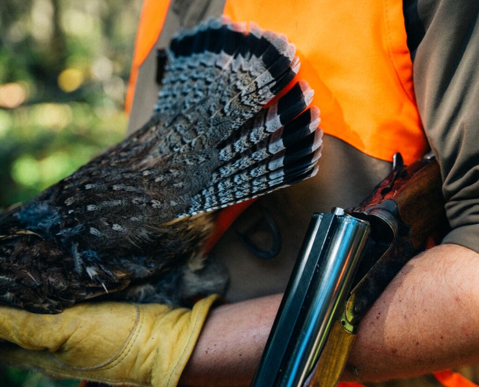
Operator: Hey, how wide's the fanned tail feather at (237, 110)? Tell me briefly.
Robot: Just about 7.9 inches.
